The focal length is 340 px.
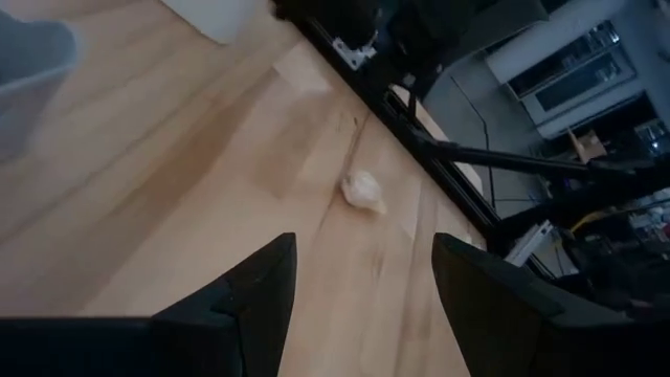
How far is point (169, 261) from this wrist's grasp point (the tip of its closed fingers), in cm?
16.6

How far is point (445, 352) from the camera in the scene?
1.285ft

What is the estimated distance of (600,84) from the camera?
4759mm

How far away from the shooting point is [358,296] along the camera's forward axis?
1.086 ft

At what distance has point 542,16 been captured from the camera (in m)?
1.398

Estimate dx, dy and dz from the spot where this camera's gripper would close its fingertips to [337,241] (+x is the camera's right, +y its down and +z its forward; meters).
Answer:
(-0.010, 0.030, 0.233)

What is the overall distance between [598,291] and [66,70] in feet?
2.775

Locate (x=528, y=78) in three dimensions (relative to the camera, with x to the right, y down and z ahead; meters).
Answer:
(2.874, -1.725, 5.074)

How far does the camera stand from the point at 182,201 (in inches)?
9.67

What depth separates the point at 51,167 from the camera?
0.648 feet

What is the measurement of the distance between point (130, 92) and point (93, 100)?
0.027 metres

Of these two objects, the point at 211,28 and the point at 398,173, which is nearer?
the point at 211,28

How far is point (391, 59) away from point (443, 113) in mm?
3112

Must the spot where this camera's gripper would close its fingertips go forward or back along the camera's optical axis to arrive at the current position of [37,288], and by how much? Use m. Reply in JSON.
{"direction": "forward", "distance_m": 0.061}

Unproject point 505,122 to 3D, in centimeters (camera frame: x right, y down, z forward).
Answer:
(245.1, -103.0, 493.8)

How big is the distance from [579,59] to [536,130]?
1.093 metres

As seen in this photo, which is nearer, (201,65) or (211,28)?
(201,65)

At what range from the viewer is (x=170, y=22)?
0.310m

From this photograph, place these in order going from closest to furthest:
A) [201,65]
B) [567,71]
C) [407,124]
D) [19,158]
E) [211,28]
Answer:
1. [19,158]
2. [201,65]
3. [211,28]
4. [407,124]
5. [567,71]

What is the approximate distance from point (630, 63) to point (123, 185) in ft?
20.485

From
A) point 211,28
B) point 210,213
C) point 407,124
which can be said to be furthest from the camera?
point 407,124

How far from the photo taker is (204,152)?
10.90 inches

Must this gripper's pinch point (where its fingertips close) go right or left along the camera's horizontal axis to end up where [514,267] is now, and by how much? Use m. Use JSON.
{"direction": "right", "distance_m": 0.031}

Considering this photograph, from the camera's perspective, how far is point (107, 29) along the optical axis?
0.262 metres

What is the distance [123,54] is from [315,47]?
27.7 centimetres

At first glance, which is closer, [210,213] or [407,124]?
[210,213]

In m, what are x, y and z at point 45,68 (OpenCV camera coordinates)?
(-0.143, -0.061, 0.164)
